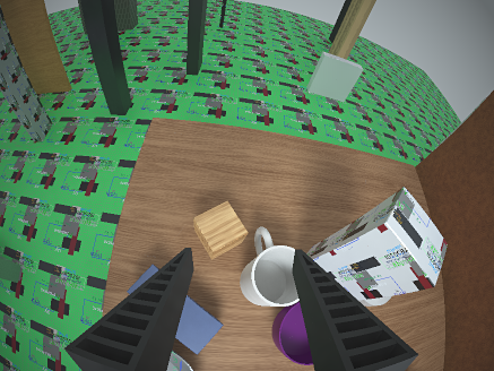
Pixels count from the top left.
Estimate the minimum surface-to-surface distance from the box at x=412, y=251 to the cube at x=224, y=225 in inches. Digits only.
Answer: 4
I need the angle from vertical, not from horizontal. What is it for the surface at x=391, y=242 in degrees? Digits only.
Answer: 0
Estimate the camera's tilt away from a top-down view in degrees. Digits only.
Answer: 31
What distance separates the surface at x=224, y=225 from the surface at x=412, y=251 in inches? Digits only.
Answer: 9
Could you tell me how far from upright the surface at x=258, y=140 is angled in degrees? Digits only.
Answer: 90
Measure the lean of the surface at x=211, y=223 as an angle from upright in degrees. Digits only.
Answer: 90
